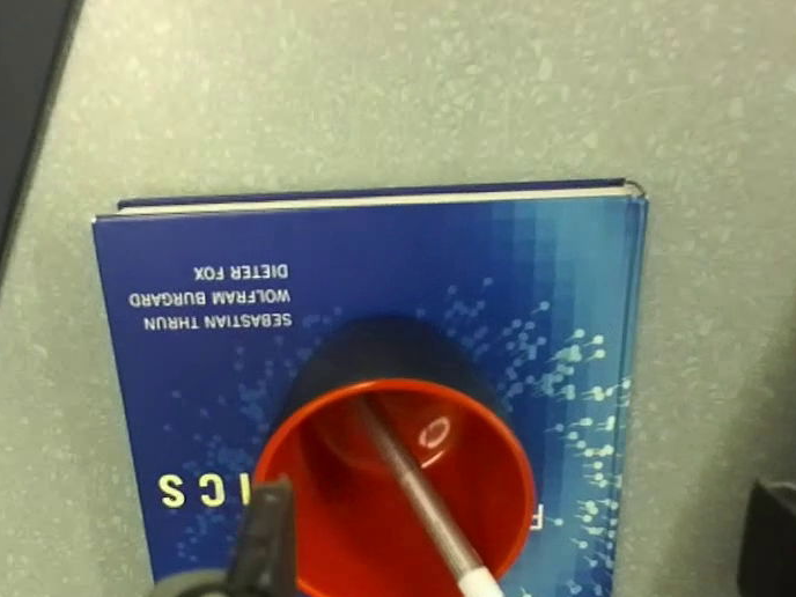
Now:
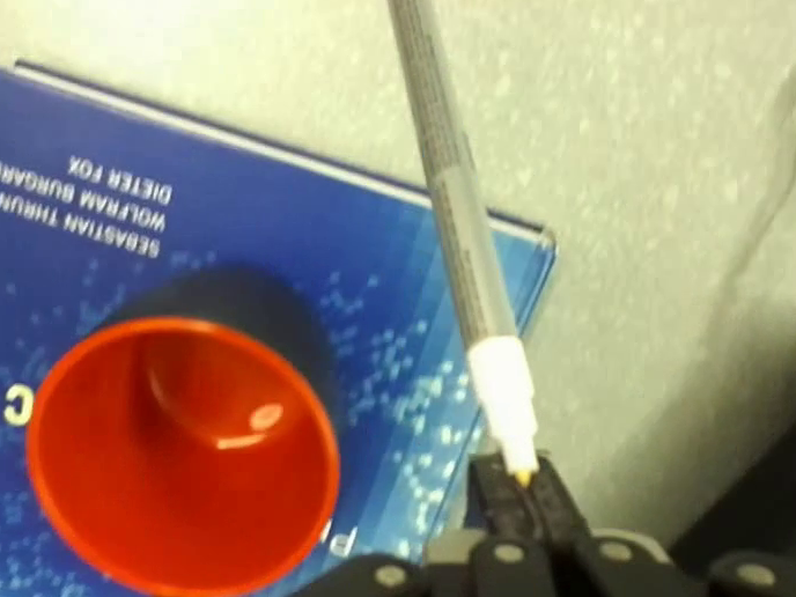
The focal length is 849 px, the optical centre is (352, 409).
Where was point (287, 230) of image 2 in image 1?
[397, 264]
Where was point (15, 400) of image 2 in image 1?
[208, 487]
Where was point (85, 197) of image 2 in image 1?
[215, 296]
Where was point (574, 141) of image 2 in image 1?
[628, 91]
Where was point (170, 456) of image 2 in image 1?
[358, 494]
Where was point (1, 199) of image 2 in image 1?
[147, 322]
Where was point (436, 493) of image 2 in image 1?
[606, 449]
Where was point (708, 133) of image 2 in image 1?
[753, 37]
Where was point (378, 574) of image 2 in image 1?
on the gripper
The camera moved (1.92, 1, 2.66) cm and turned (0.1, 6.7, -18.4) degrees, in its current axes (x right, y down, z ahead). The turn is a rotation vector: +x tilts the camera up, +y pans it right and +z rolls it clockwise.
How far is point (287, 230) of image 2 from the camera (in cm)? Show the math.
In image 1: (397, 264)
Lens distortion: small
Corrected for the turn = (397, 264) rotated by (-0.1, -6.7, 18.4) degrees = (342, 272)
Shift in x = 342 - 287 = 55 px
Pixels from centre = 342 - 352 = -10 px
Depth = (focal length * move right - pixels from centre * move ahead) / shift = (849 * 1.92 - (-10) * 2.66) / 55 = (1630.08 - (-26.6)) / 55 = 1656.68 / 55 = 30.1 cm
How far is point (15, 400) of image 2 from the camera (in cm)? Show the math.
In image 1: (208, 487)
Lens distortion: small
Corrected for the turn = (208, 487) rotated by (-0.1, -6.7, 18.4) degrees = (87, 424)
Shift in x = 87 - 15 = 72 px
Pixels from centre = 87 - 352 = -265 px
Depth = (focal length * move right - pixels from centre * move ahead) / shift = (849 * 1.92 - (-265) * 2.66) / 72 = (1630.08 - (-704.9)) / 72 = 2334.98 / 72 = 32.4 cm
